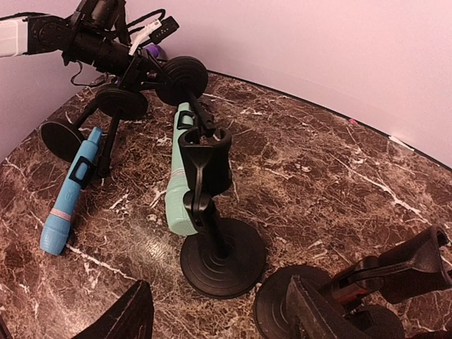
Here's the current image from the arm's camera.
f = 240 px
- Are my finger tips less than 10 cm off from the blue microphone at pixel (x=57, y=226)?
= No
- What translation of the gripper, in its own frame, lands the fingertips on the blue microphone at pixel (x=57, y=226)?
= Left: 25.0 cm; down: 12.4 cm; forward: 17.8 cm
